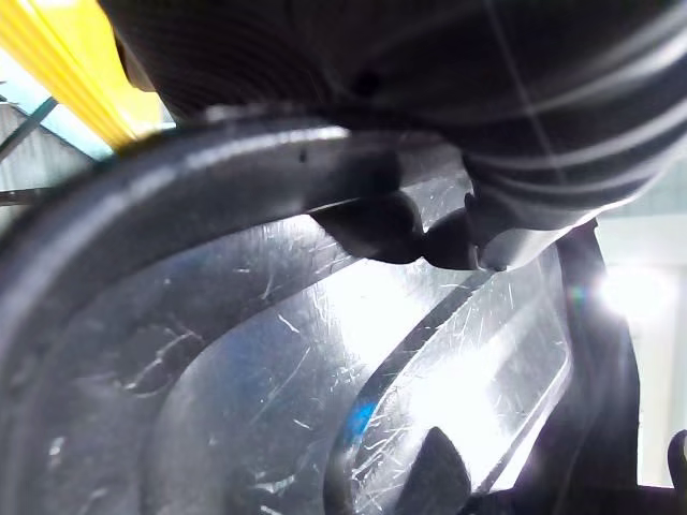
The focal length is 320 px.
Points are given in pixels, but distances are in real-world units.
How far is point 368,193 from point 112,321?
0.099 metres

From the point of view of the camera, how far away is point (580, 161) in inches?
2.33

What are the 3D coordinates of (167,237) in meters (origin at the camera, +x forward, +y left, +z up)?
(0.060, 0.033, 0.006)

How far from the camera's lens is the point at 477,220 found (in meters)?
0.083

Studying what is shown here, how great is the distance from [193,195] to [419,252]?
0.072 meters

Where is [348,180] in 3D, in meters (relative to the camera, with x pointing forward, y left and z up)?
(0.076, 0.001, 0.020)

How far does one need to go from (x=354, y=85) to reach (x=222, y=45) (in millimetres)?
29

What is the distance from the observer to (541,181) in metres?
0.064

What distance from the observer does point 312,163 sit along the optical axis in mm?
71

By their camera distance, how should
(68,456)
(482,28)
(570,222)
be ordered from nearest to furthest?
(482,28) → (570,222) → (68,456)

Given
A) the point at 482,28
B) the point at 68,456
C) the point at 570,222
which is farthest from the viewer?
the point at 68,456

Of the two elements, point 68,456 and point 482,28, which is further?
point 68,456

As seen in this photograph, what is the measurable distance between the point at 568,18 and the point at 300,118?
1.89 inches

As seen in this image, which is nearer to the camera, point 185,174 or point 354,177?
point 185,174

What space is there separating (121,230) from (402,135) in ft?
0.181

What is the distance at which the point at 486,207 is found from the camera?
7.7 cm

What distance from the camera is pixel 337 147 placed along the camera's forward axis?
72 mm

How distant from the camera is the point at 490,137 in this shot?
6.1cm

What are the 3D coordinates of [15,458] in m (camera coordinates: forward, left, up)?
(0.072, 0.076, -0.043)

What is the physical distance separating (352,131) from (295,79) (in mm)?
16

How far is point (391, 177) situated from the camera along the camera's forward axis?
7.8cm

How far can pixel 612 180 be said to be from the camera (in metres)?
0.061

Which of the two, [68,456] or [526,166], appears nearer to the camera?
[526,166]
